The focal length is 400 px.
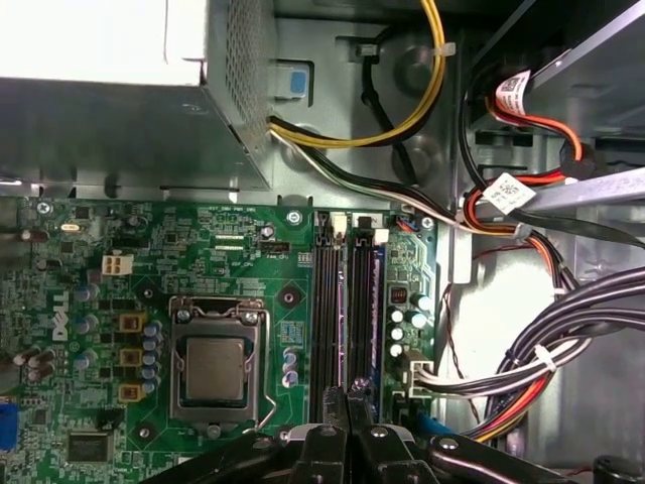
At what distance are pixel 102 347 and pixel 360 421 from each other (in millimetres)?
163

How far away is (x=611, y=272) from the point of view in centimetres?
17.0

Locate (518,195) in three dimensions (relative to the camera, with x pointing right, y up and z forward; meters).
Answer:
(0.071, 0.019, 0.144)

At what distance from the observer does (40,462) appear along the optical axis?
21.1 centimetres

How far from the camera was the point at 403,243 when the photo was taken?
219 mm

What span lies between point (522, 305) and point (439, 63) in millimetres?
153

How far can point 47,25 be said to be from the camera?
0.073m

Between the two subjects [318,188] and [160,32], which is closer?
[160,32]

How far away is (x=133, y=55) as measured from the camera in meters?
0.073

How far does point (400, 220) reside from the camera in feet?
0.693

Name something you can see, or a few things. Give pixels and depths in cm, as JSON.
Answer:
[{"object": "green motherboard", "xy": [233, 252], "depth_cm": 21.5}, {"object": "power supply", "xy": [101, 120], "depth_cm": 9.8}, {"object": "square silver processor", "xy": [216, 367], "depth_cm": 20.9}]

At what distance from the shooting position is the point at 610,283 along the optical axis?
0.161 metres

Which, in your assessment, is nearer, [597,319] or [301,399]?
[597,319]

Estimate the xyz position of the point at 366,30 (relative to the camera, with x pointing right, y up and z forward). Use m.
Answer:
(0.026, 0.124, 0.228)

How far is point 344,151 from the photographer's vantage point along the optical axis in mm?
226

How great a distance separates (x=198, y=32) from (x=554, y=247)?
0.619ft

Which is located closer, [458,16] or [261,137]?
[261,137]

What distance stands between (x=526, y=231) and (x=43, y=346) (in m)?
0.255
